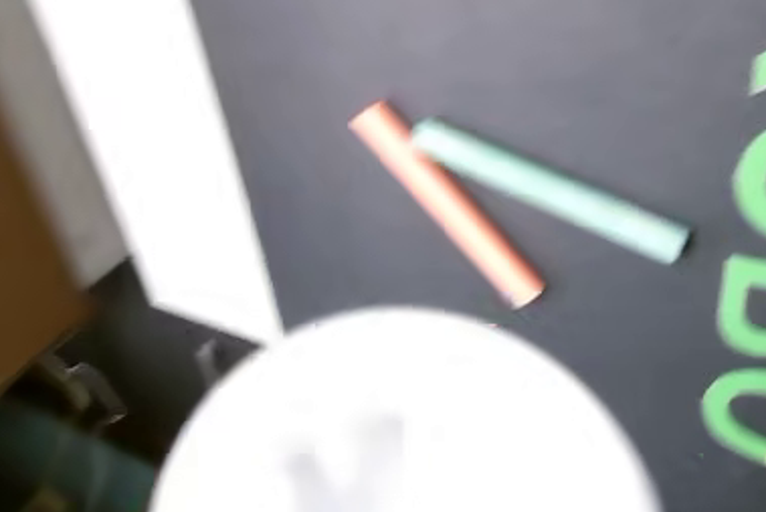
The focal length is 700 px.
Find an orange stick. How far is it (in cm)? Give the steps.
Location: (447, 201)
Opposite edges: (365, 110), (533, 301)
Span in pixels = sqrt((533 - 365)^2 + (301 - 110)^2) = 254 px
Actual span: about 7.9 cm
Depth = focal length * actual span / span in pixels = 700 * 7.9 / 254 = 21.8 cm
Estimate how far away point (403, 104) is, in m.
0.213
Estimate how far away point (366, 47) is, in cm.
20.8
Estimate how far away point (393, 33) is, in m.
0.201
